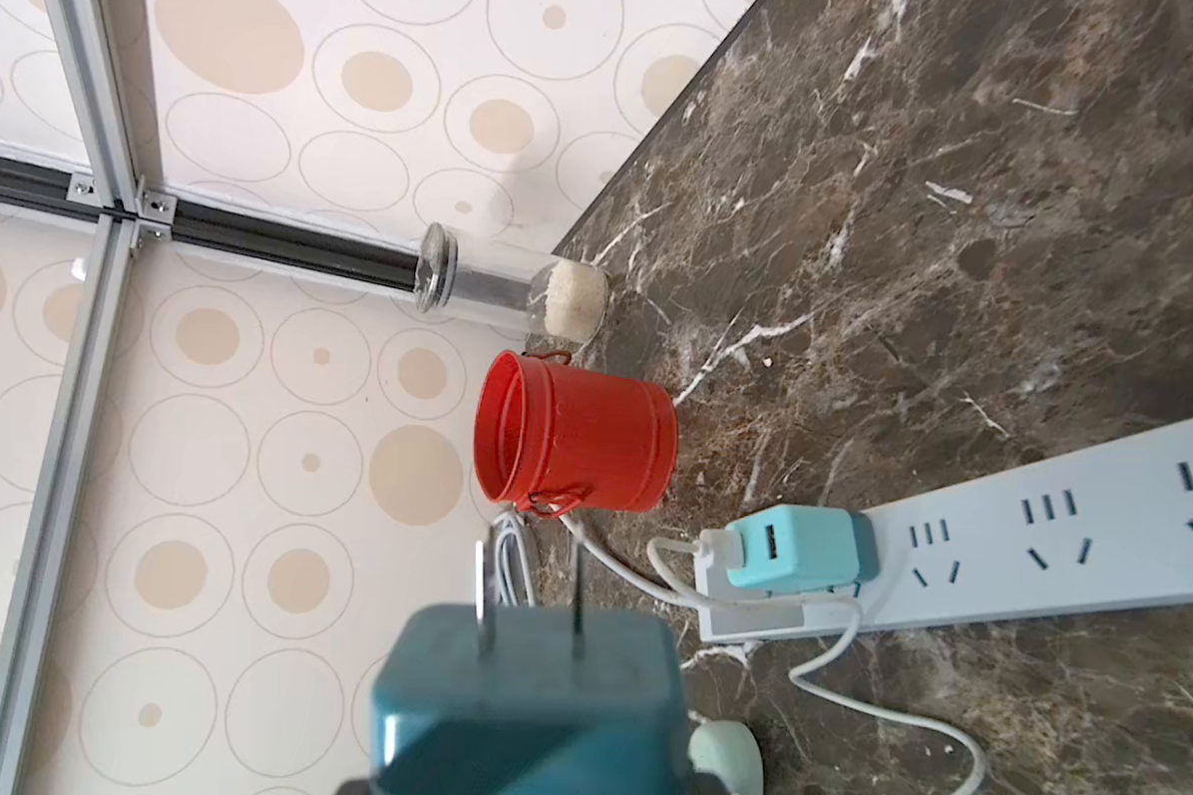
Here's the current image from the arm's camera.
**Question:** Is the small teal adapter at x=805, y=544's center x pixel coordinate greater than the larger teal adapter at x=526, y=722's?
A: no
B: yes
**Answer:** B: yes

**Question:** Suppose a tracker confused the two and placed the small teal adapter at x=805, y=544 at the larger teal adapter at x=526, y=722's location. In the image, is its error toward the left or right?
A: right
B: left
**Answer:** B: left

